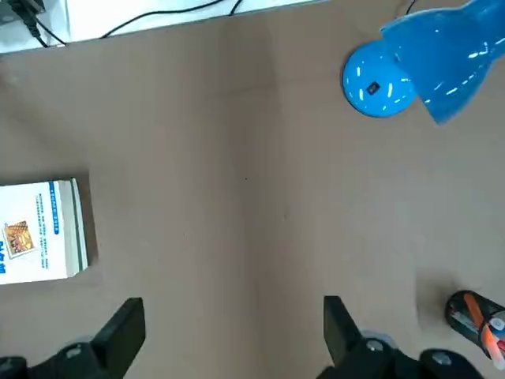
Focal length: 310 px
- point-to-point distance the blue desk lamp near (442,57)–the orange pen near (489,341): 475 mm
